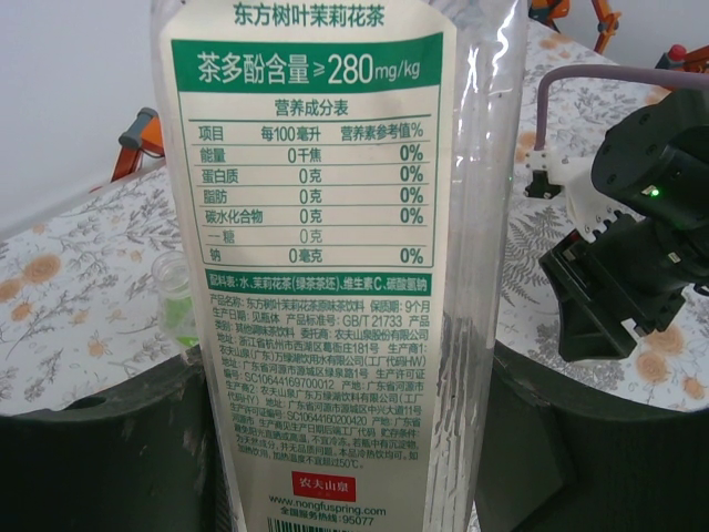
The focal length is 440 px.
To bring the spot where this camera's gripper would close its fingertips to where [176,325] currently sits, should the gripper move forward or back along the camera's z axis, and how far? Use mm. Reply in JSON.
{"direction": "forward", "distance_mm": 184}

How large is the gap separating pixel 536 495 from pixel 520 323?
41.2cm

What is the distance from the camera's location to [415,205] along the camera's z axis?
0.221 feet

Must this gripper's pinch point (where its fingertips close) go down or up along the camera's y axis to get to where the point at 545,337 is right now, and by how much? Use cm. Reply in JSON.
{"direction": "down", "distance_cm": 5.4}

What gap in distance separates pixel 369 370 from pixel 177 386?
0.126ft

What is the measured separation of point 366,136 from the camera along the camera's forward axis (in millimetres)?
66

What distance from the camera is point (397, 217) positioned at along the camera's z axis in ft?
0.224

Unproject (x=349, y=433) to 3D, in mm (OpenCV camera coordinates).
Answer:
(0, 31, 80)

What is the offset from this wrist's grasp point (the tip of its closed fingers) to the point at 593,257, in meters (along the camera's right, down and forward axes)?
(0.186, -0.026, 0.183)

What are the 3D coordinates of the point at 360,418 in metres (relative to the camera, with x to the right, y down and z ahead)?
(0.002, 0.028, 0.079)

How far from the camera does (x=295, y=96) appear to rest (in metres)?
0.065

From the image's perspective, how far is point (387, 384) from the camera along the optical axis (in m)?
0.076

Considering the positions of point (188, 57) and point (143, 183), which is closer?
point (188, 57)

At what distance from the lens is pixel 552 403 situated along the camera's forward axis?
0.073 m

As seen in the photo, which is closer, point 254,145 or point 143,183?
point 254,145

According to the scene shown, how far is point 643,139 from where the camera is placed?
0.253 metres

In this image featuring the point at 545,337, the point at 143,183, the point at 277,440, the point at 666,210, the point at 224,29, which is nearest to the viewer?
the point at 224,29

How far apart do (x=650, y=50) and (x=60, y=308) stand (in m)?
0.956

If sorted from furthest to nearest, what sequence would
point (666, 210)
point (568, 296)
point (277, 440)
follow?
point (568, 296) > point (666, 210) > point (277, 440)

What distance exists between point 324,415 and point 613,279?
0.323 meters

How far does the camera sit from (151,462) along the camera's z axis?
6.9cm

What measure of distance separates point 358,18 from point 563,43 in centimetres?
84.7

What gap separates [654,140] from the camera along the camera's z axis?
0.245m

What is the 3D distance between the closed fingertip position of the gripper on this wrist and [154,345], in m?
0.368

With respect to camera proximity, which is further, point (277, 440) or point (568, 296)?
point (568, 296)

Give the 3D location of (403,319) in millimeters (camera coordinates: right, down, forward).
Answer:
(9, 9, 73)
